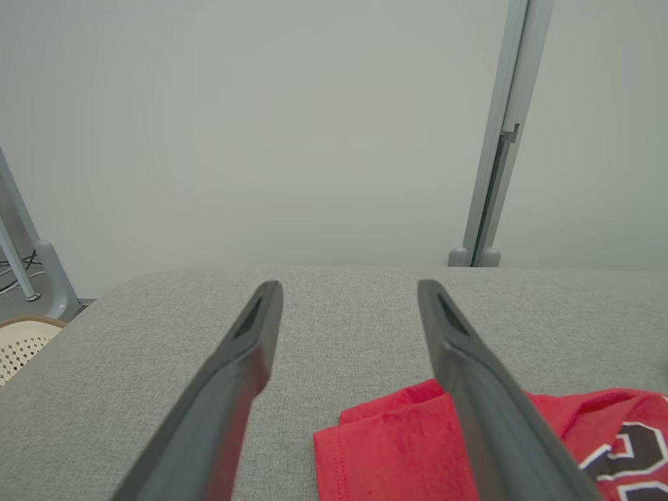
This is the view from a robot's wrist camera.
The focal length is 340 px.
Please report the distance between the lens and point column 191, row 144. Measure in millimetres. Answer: approximately 697 mm
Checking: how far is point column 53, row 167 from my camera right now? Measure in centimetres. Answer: approximately 73.6 cm
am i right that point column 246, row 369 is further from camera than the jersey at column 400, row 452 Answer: no
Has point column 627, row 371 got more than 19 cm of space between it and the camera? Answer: yes
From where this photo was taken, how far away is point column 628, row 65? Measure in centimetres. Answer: approximately 56.5 cm
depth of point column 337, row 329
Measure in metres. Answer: approximately 0.327 m
